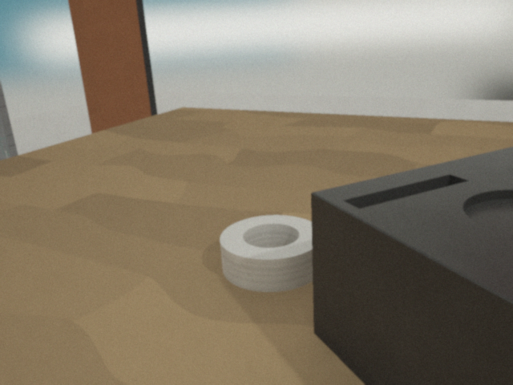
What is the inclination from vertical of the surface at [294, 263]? 0 deg
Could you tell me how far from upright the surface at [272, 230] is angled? 0 deg
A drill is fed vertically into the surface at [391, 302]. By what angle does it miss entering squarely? 90 deg
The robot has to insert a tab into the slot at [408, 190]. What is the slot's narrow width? 10 millimeters
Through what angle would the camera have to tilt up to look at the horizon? 20 deg
